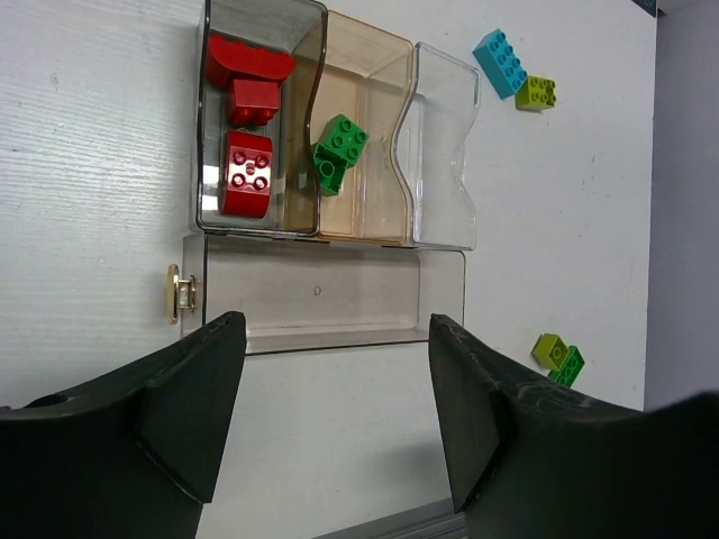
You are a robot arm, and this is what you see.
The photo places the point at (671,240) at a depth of 71 cm.
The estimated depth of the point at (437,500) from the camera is 45 cm.
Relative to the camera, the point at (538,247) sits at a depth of 54 cm.
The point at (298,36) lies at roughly 32 cm from the camera.
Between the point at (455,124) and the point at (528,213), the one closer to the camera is the point at (455,124).
